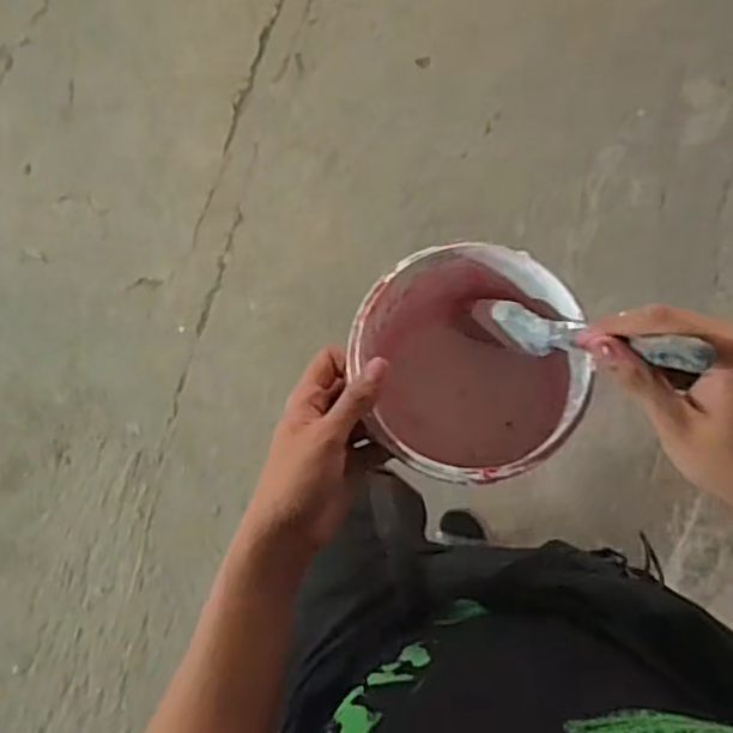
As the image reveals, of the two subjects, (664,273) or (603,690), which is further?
(664,273)

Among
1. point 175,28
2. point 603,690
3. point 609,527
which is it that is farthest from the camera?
point 175,28

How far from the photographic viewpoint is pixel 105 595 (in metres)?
1.568

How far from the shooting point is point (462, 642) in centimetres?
52.2

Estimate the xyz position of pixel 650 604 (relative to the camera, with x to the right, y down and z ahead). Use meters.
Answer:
(0.192, 0.160, 0.517)

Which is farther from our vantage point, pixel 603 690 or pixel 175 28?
pixel 175 28

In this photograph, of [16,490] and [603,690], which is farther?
[16,490]

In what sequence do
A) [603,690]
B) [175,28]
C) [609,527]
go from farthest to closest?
[175,28] → [609,527] → [603,690]

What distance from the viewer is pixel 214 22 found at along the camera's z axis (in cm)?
169.5

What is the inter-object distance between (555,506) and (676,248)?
1.924 ft

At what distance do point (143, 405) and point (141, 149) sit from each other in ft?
1.848

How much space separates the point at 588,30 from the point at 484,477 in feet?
4.516

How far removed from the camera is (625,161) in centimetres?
158.7

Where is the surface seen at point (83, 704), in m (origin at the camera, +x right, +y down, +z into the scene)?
(-0.571, 0.682, 1.544)

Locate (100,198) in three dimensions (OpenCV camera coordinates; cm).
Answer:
(-58.0, -36.6, 166.7)

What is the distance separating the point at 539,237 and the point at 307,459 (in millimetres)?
1241

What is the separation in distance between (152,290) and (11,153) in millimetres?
465

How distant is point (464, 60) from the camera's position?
5.324ft

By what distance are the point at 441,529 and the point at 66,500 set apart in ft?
2.536

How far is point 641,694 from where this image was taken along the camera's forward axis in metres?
0.475

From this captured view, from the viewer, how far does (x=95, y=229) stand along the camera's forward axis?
64.99 inches

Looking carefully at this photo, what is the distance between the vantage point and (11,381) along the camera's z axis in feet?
5.318

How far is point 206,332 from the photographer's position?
1600mm
